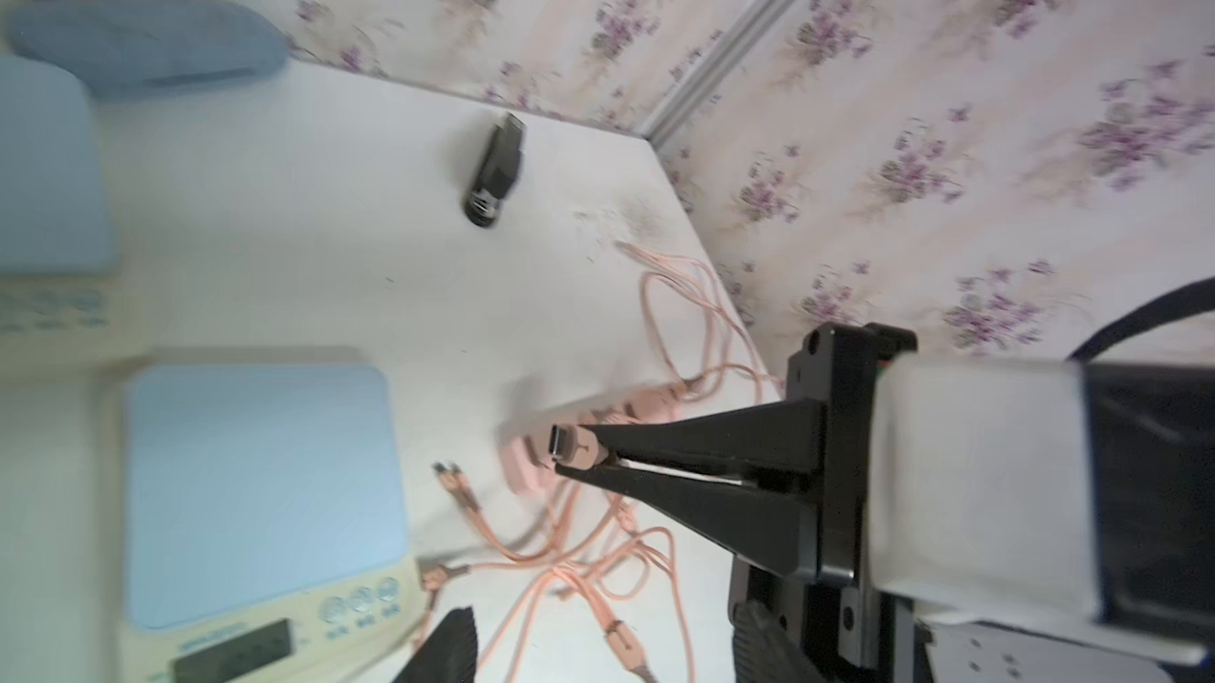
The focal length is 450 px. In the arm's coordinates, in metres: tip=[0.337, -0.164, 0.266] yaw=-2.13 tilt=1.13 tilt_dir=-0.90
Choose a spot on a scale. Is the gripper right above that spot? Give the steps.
Scale: at (268, 566)
Going straight down, the gripper lands at: (368, 657)
Offset right in the image ≈ -0.062 m
Offset up in the image ≈ 0.038 m
Image right, in the arm's axes = (cos(yaw), sin(yaw)) = (cos(-2.13), sin(-2.13)) = (-0.531, -0.848)
Image up, in the arm's axes = (-sin(yaw), cos(yaw)) = (0.848, -0.531)
Move = offset right * image right + offset up * image up = -0.062 * (-0.531, -0.848) + 0.038 * (0.848, -0.531) = (0.065, 0.032) m
Goal = tip + move = (0.337, -0.164) + (0.065, 0.032) = (0.402, -0.132) m
Distance to move = sqrt(0.065^2 + 0.032^2) = 0.072 m
Lined up (within 0.02 m)? 0.072 >= 0.02, so no
